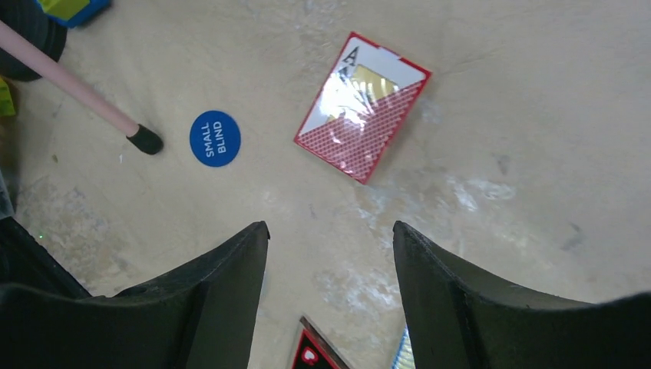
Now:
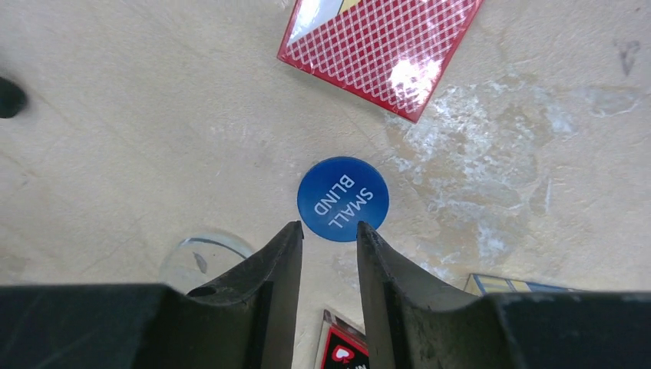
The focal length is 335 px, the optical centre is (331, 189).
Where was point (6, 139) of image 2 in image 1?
[144, 166]
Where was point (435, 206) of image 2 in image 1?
[384, 246]
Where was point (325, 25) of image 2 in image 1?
[319, 128]
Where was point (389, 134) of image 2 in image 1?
[356, 193]
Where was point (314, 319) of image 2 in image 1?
[294, 323]
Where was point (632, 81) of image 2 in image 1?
[508, 179]
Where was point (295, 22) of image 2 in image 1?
[305, 124]
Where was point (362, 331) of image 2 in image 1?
[327, 341]
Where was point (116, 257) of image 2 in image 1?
[177, 250]
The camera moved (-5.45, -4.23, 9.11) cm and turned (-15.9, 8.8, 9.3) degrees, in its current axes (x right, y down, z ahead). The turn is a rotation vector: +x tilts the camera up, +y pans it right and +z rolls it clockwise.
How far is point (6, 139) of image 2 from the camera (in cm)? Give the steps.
In image 1: (144, 166)
Lens distortion: small
With the camera's turn undone = (144, 166) rotated by (15.9, -8.8, -9.3) degrees = (48, 102)
Disparity in x = 48 − 6 = 42 px
Pixels from centre = 48 − 331 = -283 px
Depth = (focal length × move right − pixels from centre × move ahead) ÷ disparity = (335 × (-5.45) − (-283) × 9.11) ÷ 42 = (-1825.75 − (-2578.13)) ÷ 42 = 752.38 ÷ 42 = 17.9 cm
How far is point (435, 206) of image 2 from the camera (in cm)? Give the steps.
In image 1: (384, 246)
Lens distortion: small
With the camera's turn undone = (384, 246) rotated by (15.9, -8.8, -9.3) degrees = (333, 147)
Disparity in x = 333 − 435 = -102 px
Pixels from centre = 333 − 331 = 2 px
Depth = (focal length × move right − pixels from centre × move ahead) ÷ disparity = (335 × (-5.45) − 2 × 9.11) ÷ (-102) = (-1825.75 − 18.22) ÷ (-102) = -1843.97 ÷ (-102) = 18.1 cm
